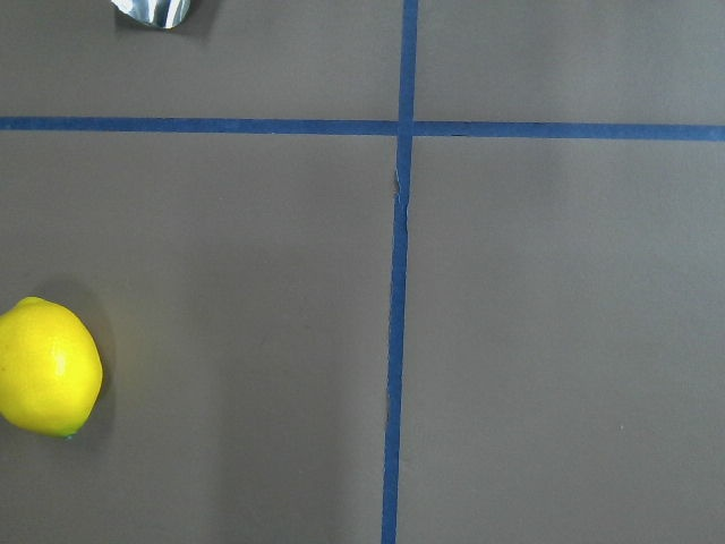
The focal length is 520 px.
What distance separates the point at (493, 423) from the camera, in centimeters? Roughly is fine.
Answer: 35 cm
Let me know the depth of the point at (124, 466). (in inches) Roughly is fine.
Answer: 15 in
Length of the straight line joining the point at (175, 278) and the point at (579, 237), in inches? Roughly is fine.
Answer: 11 in
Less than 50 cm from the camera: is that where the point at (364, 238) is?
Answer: Yep
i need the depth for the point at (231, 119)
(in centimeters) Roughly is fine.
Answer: 37 cm
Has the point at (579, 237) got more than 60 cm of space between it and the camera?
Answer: Nope
